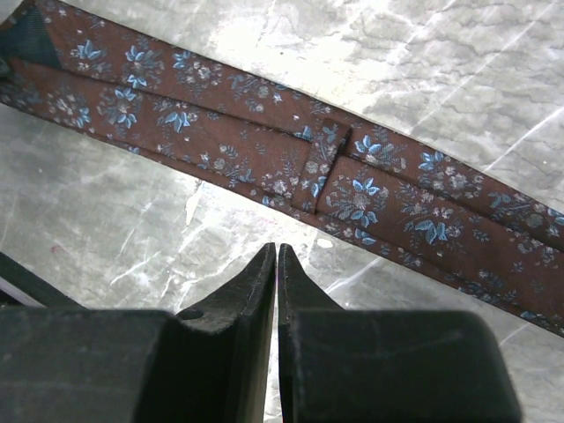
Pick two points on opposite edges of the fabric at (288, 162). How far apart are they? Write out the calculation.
Real span ≈ 6.6 cm
Opposite edges: (270, 207), (315, 99)
Span in the image = √((315 − 270)² + (207 − 99)²) = 117 px
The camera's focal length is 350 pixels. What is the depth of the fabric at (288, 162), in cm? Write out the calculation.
Distance = focal length × real span ÷ span in the image = 350 × 6.6 ÷ 117 = 19.7 cm
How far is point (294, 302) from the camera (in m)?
0.084
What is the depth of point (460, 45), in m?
0.168
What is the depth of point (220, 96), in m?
0.201
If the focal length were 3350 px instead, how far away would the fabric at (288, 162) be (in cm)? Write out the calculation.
Distance = focal length × real span ÷ span in the image = 3350 × 6.6 ÷ 117 = 189.0 cm
